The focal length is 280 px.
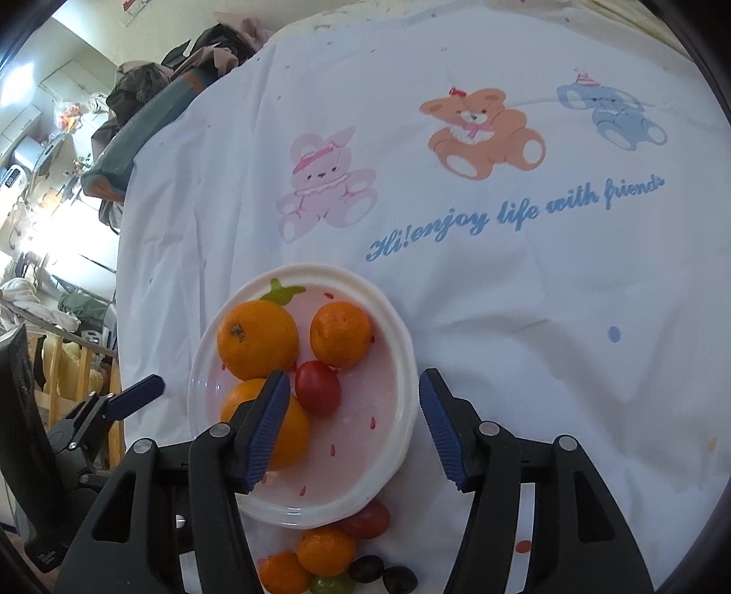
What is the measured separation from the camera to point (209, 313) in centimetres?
26.6

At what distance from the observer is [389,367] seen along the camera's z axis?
0.171 m

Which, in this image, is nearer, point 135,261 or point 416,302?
point 416,302

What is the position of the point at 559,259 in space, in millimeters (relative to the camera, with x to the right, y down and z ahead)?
(131, -28, 144)

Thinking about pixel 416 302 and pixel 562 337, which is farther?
pixel 416 302

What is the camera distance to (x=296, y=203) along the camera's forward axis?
0.908ft

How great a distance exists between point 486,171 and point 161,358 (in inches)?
14.58

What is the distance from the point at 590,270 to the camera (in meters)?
0.131

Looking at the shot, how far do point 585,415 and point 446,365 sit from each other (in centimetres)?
9.4

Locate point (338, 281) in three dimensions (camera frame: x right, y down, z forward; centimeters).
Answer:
(-1.2, -1.6, 20.5)

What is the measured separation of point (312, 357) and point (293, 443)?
0.225 feet

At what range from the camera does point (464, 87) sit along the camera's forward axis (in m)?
0.223

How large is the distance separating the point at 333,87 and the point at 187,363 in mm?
409

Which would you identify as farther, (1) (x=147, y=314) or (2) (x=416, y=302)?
(1) (x=147, y=314)

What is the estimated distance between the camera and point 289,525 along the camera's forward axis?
13.6 centimetres

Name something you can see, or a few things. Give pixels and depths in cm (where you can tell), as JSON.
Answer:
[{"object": "mandarin", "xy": [341, 334], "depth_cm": 17.2}, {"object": "plate", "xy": [402, 347], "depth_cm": 16.4}, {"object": "red tomato-looking fruit", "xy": [318, 389], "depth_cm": 17.3}, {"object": "green grape", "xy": [332, 585]}, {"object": "white cloth", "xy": [503, 297], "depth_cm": 15.5}, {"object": "big orange", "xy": [257, 339], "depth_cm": 18.3}]

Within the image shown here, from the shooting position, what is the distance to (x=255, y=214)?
28.6cm

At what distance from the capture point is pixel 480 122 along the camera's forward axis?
0.202m
